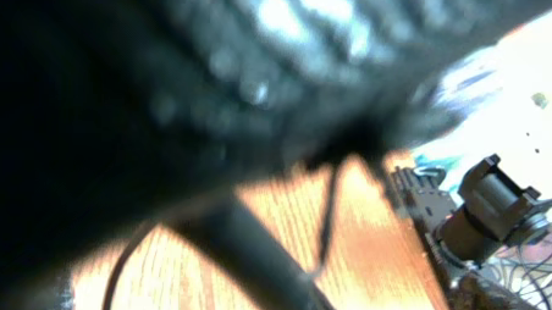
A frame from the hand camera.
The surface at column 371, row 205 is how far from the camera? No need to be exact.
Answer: 56 cm
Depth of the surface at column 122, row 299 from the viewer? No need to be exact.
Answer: 37 cm
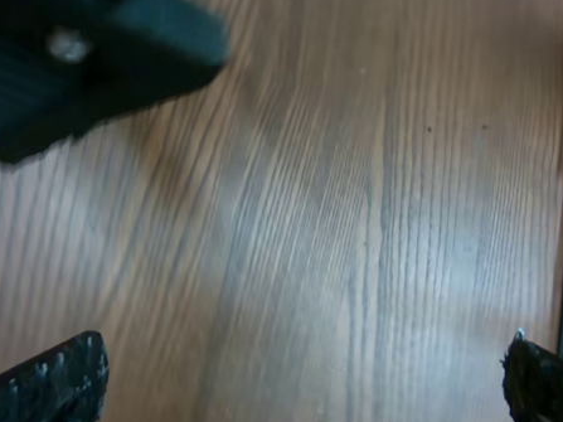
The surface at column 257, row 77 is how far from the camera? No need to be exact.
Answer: 30 cm
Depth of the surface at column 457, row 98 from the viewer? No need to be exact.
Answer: 34 cm
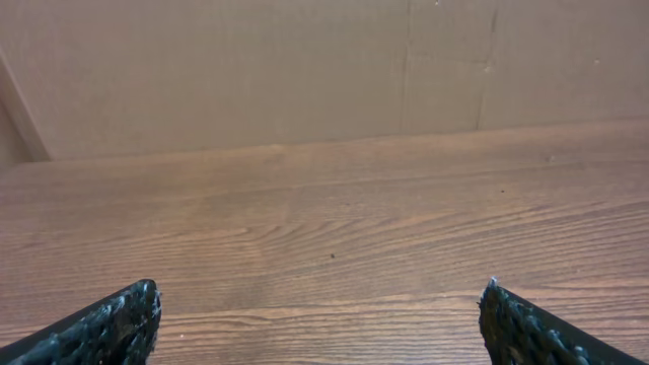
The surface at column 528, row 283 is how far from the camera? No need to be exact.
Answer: 30 cm
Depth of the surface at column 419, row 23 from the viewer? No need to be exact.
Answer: 53 cm
